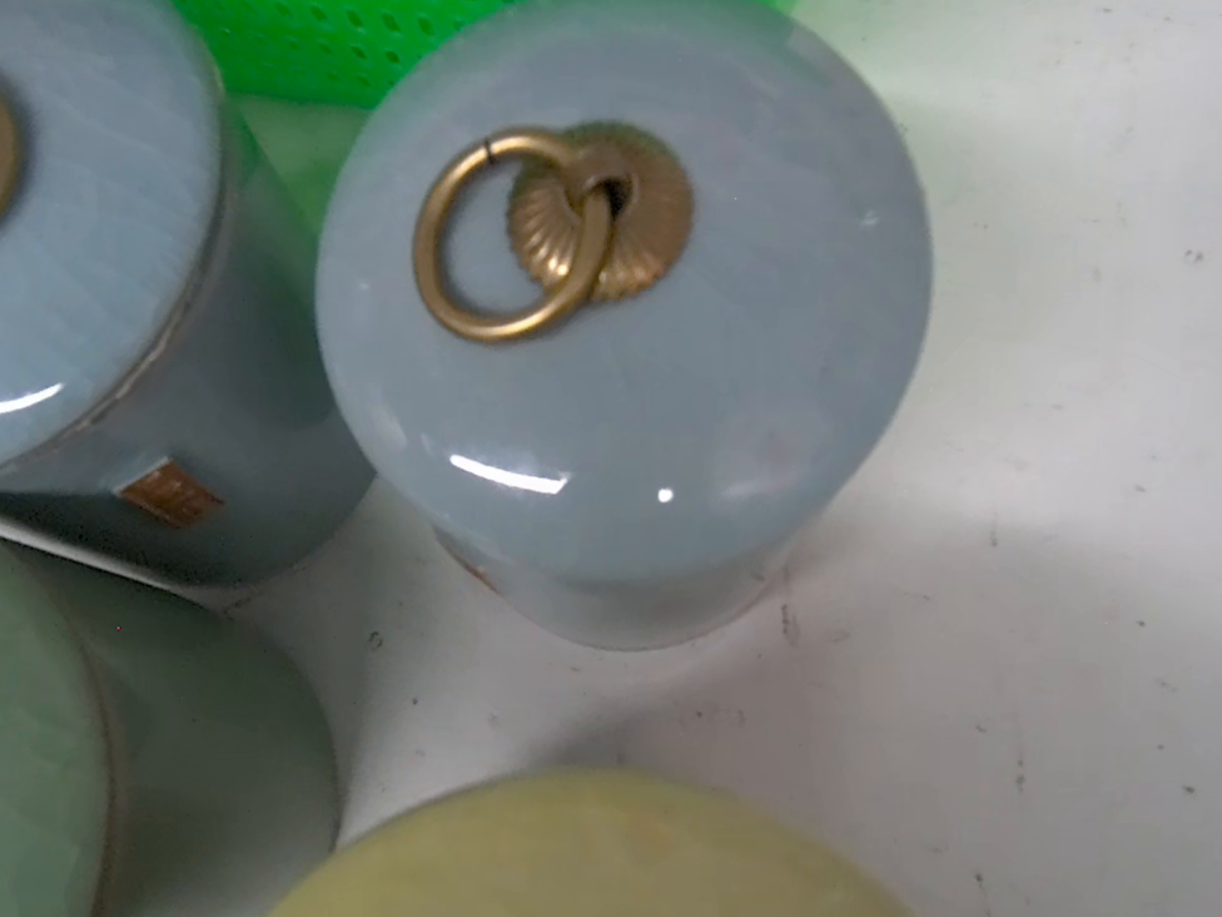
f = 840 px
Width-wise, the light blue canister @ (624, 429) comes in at 8 centimetres.
